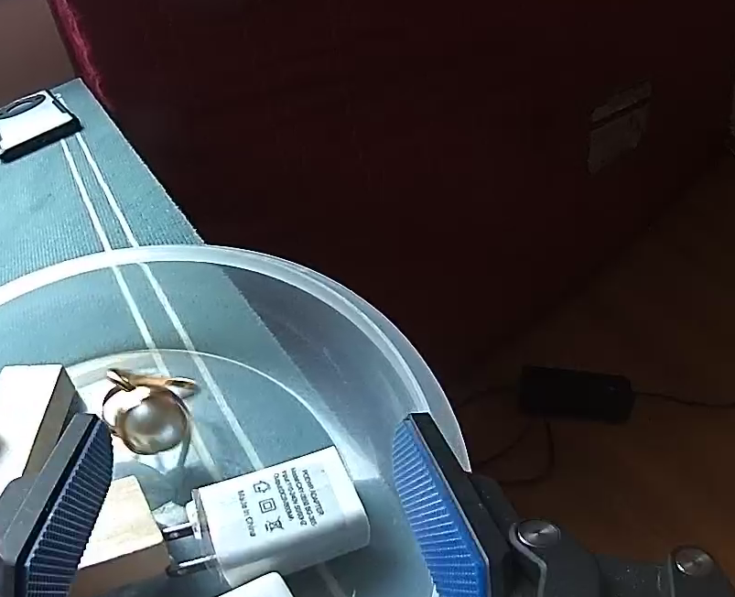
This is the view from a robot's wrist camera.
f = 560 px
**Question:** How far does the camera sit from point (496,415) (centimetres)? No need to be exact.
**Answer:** around 100 centimetres

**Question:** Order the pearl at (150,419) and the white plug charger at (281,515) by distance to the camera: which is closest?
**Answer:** the white plug charger

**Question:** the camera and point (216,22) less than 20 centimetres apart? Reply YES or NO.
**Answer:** NO

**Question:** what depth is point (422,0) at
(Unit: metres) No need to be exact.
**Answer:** around 0.63 metres

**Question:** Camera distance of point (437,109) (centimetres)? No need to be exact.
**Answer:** around 73 centimetres

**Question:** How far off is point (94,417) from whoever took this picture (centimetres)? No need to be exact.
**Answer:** around 11 centimetres

